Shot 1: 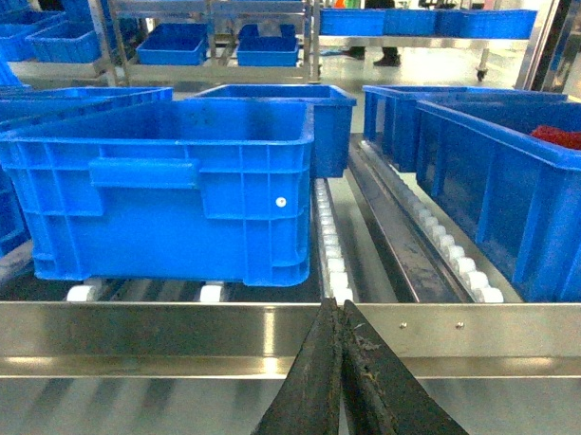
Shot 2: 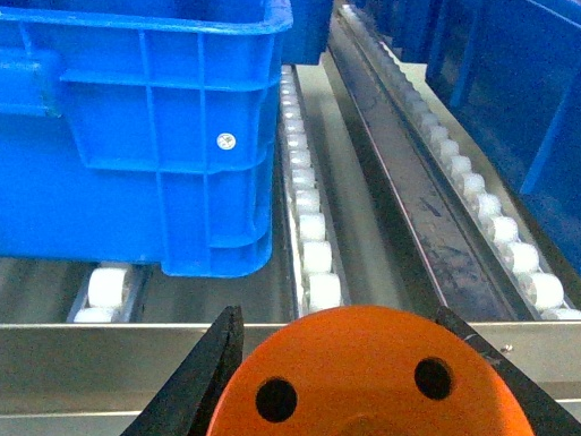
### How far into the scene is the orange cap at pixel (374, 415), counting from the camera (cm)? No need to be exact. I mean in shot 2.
The orange cap at pixel (374, 415) sits about 6 cm away.

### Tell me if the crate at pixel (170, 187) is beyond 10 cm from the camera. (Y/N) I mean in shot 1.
Y

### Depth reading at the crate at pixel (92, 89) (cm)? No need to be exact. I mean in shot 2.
It's about 22 cm away.

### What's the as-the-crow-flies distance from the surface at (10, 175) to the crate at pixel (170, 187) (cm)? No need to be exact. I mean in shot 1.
Looks like 17 cm.

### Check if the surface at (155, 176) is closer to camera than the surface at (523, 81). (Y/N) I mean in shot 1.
Y

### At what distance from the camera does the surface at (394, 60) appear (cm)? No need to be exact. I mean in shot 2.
The surface at (394, 60) sits about 79 cm away.

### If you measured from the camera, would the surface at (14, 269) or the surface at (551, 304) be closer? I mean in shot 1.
It's the surface at (551, 304).

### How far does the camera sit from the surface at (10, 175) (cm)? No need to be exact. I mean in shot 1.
Depth: 39 cm.

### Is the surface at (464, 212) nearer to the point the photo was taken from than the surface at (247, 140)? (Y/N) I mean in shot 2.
N

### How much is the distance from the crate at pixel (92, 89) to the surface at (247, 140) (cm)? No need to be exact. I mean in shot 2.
Around 8 cm.

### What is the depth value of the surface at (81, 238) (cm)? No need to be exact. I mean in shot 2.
Close to 29 cm.

